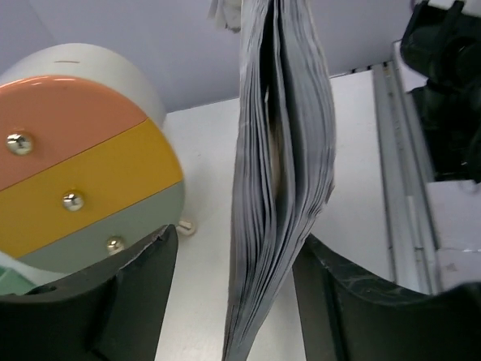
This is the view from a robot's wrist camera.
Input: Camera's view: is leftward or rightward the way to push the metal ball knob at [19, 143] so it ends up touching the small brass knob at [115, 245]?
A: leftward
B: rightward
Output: B
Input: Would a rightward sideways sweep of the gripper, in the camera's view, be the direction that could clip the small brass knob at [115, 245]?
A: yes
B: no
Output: B
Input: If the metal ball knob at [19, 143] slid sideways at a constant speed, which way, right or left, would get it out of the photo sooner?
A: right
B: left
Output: B
